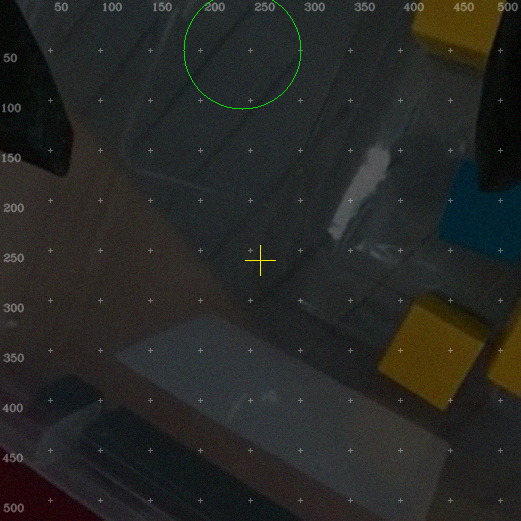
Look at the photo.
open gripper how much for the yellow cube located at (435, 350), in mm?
Approximately 30 millimeters.
